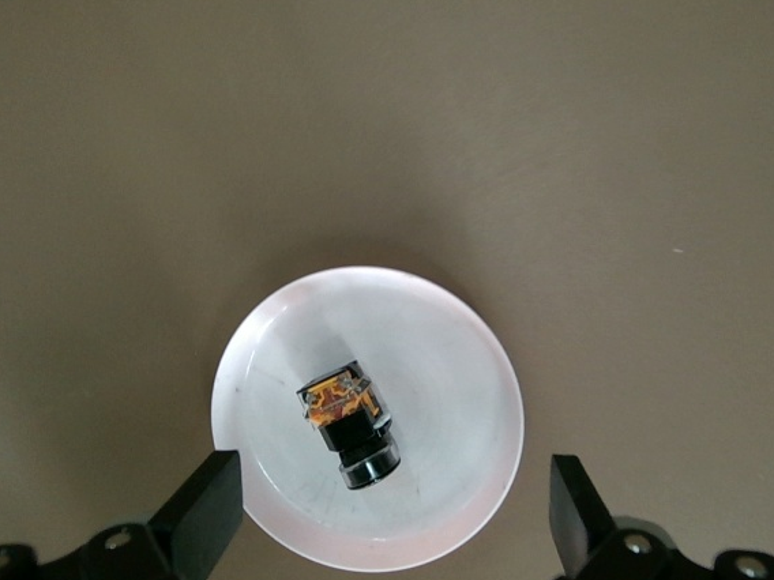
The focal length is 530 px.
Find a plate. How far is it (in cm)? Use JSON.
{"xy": [436, 362], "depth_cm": 31.3}
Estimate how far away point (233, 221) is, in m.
0.320
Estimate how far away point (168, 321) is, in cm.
32.8
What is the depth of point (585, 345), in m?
0.315
